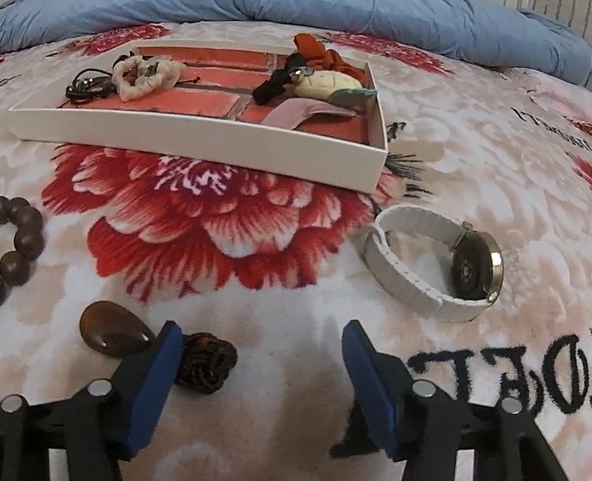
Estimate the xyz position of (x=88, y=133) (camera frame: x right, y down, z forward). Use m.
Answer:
(-0.159, -0.084, 0.203)

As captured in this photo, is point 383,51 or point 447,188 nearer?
point 447,188

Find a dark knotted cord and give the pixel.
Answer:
(208, 361)

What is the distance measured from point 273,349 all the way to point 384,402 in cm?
6.7

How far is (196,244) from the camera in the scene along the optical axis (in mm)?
164

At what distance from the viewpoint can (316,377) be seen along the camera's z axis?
0.12m

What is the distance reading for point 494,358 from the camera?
0.14 metres

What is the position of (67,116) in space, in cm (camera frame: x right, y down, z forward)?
(-17.6, -9.9, 19.1)

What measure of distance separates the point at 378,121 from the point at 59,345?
0.821 ft

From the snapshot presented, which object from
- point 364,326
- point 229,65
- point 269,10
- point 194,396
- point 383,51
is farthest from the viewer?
point 269,10

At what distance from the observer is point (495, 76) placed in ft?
2.13

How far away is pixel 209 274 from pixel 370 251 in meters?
0.08

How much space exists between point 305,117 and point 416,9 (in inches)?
26.27

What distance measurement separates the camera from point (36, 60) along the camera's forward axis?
1.456ft

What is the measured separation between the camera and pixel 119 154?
209 mm

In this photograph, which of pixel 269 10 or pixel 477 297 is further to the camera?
pixel 269 10

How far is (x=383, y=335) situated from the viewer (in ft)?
0.47

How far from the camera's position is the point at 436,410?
0.220 ft
